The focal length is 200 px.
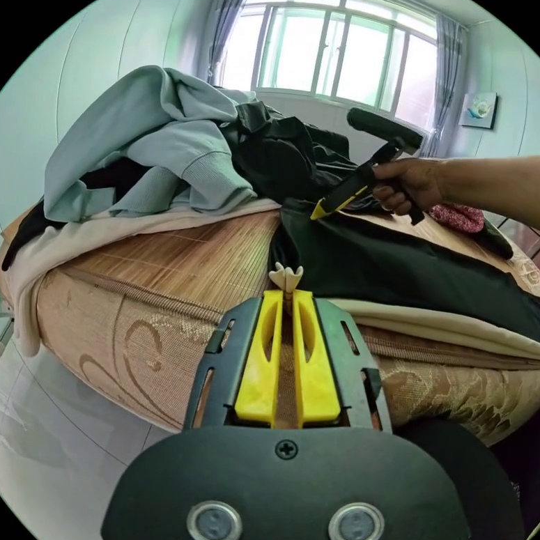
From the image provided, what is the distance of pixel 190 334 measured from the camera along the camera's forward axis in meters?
0.219

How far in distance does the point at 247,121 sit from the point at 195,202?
11.10 inches

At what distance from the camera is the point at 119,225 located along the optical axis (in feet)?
1.111

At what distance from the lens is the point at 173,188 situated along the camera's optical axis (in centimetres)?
42.8

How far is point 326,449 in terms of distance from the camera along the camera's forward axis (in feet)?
0.125

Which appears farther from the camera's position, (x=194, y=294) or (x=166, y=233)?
(x=166, y=233)

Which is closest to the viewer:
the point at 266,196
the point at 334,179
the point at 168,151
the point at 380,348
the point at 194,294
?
the point at 380,348

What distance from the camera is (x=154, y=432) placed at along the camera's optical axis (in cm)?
60.4

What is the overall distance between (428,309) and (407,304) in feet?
0.158

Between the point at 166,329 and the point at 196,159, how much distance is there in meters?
0.309

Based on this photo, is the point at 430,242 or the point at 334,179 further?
the point at 334,179

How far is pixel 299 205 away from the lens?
20.17 inches

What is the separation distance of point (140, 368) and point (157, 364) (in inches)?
1.42

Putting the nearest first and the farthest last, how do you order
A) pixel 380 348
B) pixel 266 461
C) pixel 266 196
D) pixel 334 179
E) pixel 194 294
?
1. pixel 266 461
2. pixel 380 348
3. pixel 194 294
4. pixel 266 196
5. pixel 334 179

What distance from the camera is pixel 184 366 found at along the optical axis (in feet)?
0.684

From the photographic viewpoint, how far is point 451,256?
457 mm

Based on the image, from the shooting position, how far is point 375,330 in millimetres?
216

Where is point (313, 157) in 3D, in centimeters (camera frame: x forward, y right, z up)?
(61.4, 14.2, 39.1)

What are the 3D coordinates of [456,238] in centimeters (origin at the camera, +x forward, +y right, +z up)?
(67.3, 88.8, 18.8)

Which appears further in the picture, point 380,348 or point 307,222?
point 307,222

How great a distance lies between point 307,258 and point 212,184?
0.747 ft

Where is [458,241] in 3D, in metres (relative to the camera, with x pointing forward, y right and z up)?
(0.647, 0.871, 0.170)

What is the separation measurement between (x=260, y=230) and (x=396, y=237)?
0.372 meters
